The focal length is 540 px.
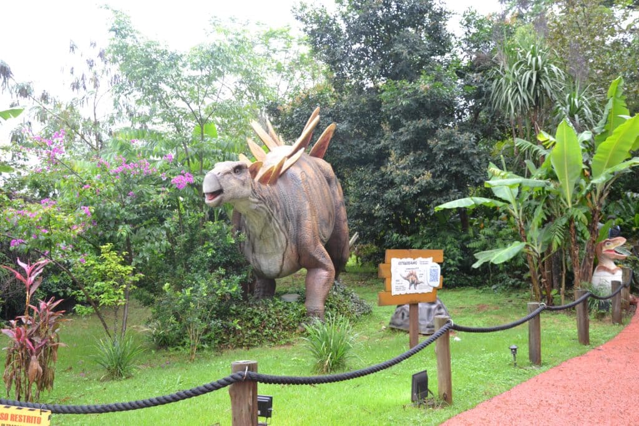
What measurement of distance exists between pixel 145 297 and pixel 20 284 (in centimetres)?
396

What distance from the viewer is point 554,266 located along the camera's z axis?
1072cm

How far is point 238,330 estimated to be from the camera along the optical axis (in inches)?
291

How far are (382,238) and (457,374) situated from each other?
1046 centimetres

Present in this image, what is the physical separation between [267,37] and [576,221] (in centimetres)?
1504

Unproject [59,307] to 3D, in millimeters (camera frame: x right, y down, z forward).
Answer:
(-5494, 2005, 11469)

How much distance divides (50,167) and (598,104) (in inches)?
401

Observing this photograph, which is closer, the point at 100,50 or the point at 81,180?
the point at 81,180

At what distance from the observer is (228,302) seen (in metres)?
7.64

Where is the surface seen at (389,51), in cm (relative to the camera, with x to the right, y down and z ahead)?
(181, -420, 1409)

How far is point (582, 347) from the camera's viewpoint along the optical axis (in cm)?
677

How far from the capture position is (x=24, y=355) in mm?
4770

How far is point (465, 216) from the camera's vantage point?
1462 centimetres

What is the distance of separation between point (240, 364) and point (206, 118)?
599 cm

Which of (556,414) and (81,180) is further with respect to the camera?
(81,180)

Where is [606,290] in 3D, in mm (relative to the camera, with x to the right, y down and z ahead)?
(4738, 1286, 8945)

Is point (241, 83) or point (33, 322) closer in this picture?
point (33, 322)

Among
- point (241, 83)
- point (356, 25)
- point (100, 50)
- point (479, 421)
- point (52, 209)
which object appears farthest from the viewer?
point (100, 50)

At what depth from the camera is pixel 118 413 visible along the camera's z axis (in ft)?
15.5

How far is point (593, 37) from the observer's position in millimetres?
11273

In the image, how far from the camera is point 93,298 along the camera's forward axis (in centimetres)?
652

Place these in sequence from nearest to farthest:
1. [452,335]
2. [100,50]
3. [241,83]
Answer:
1. [452,335]
2. [241,83]
3. [100,50]

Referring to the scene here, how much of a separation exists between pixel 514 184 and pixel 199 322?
5.24 meters
